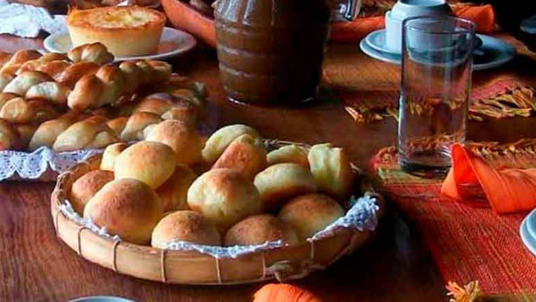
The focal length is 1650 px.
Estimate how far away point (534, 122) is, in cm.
191.0
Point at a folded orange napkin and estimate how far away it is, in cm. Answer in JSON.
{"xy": [379, 23], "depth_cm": 229.7}
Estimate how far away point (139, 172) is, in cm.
153.6
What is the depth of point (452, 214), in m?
1.641
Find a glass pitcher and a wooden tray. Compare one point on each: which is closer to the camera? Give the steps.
Glass pitcher: pixel (277, 3), depth ≈ 193.0 cm
Wooden tray: pixel (200, 261), depth ≈ 145.9 cm
Compare the depths: 145.9 < 193.0
Closer to the camera: wooden tray
